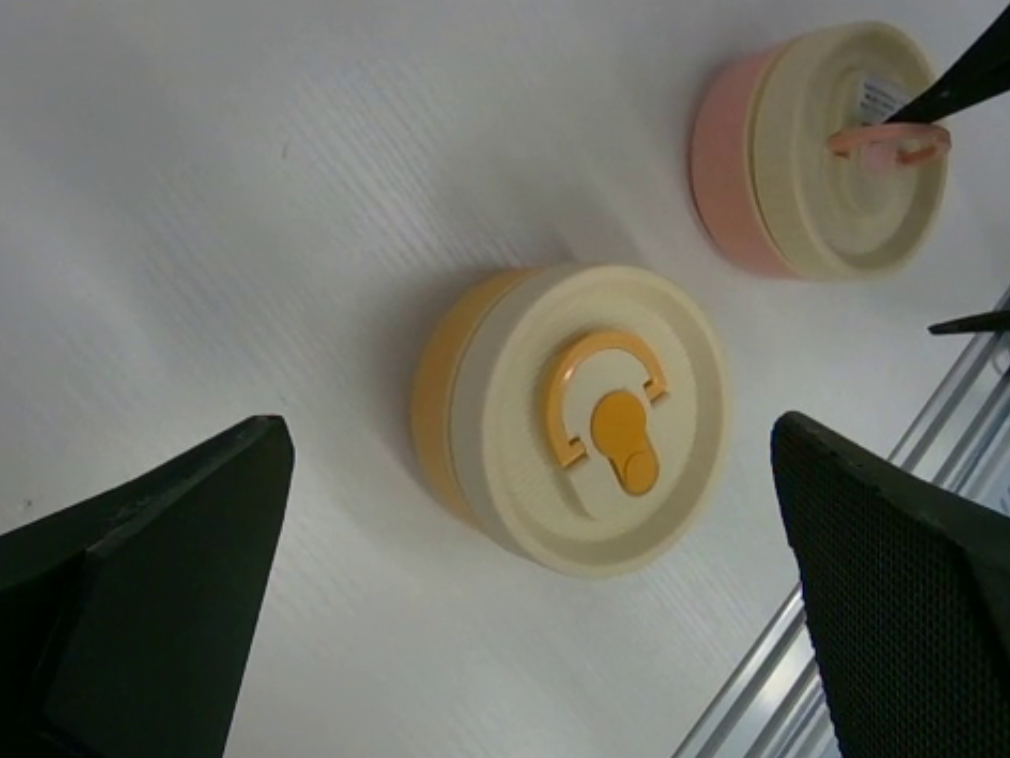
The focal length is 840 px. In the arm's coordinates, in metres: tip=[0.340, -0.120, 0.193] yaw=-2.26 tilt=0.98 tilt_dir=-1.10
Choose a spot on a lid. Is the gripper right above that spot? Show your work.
Lid: at (589, 429)
Where the gripper would land: (280, 382)
Offset right in the image ≈ 0.095 m
Offset up in the image ≈ -0.018 m
Image right, in the arm's axes = (cos(yaw), sin(yaw)) = (cos(-2.26), sin(-2.26)) = (-0.636, -0.772)
Image up, in the arm's axes = (-sin(yaw), cos(yaw)) = (0.772, -0.636)
Move = offset right · image right + offset up · image up = 0.095 · (-0.636, -0.772) + (-0.018) · (0.772, -0.636) = (-0.074, -0.062) m
New position = tip + move = (0.340, -0.120) + (-0.074, -0.062) = (0.266, -0.182) m
Distance to move = √((-0.074)² + (-0.062)²) = 0.097 m
Lined up (within 0.02 m)? 0.097 ≥ 0.02, so no
